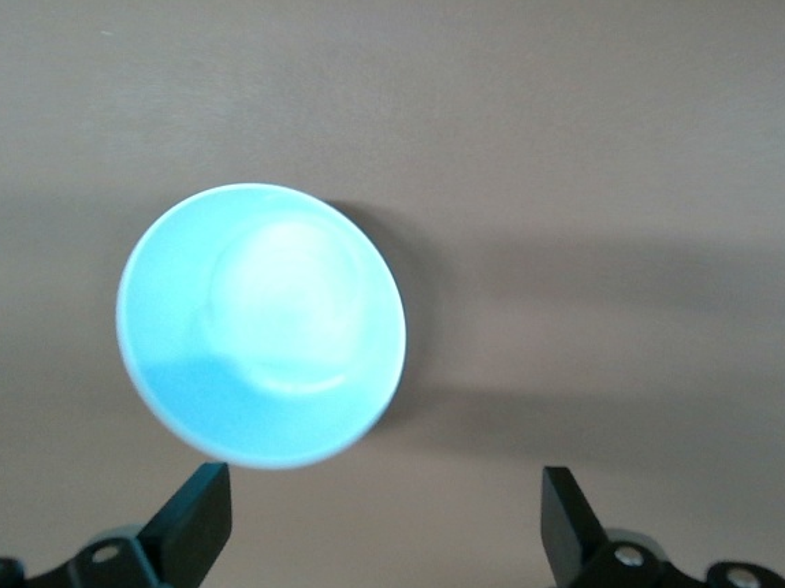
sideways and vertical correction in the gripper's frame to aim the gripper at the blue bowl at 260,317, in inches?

2.8 in left, 1.2 in up

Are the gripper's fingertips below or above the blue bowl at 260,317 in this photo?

below

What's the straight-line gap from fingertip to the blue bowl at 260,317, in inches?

5.2 in

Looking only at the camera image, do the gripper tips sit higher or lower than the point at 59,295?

lower

